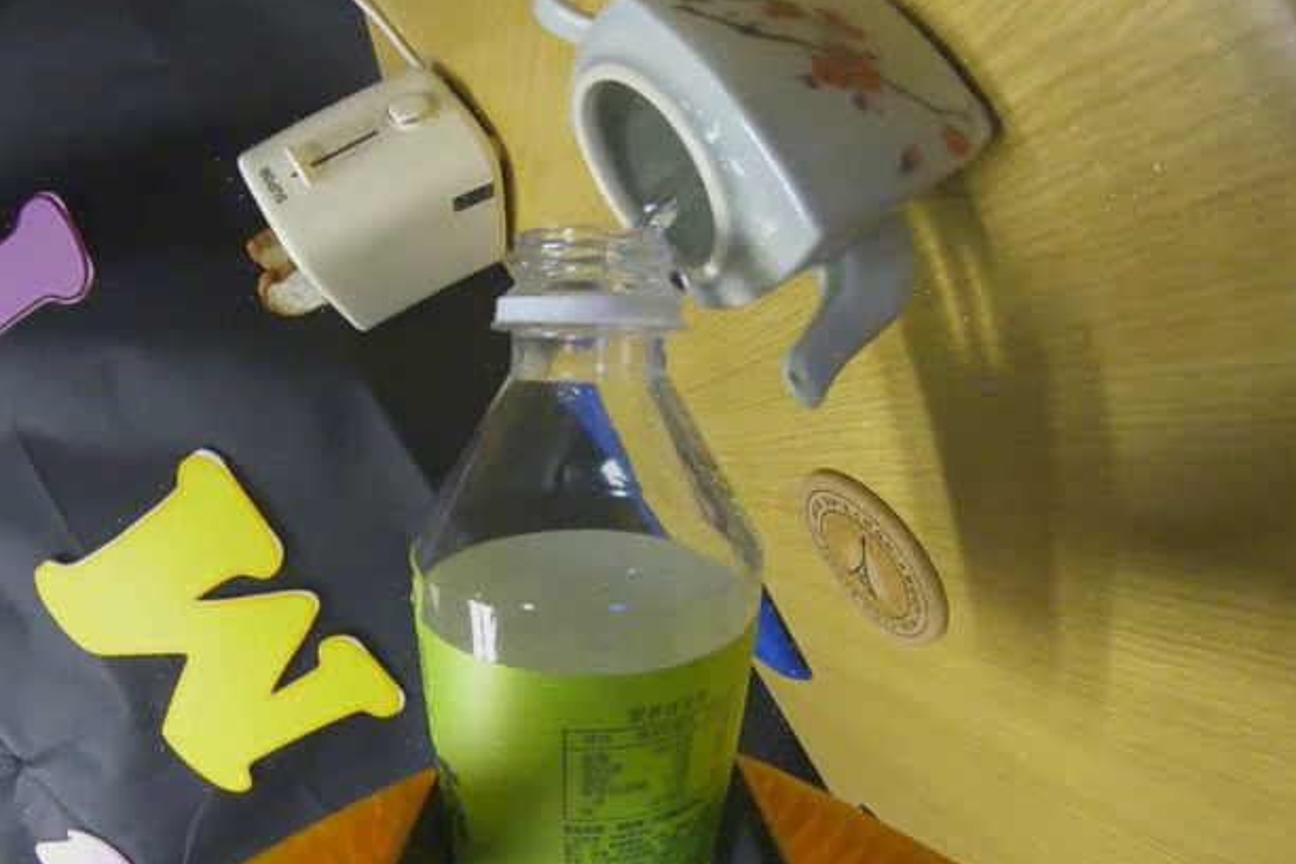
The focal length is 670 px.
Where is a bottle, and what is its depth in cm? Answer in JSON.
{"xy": [588, 558], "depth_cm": 9.4}
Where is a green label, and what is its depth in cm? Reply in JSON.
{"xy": [588, 759], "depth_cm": 9.2}
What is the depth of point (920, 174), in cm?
10.4
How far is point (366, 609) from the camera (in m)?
0.578
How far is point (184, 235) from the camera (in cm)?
51.7
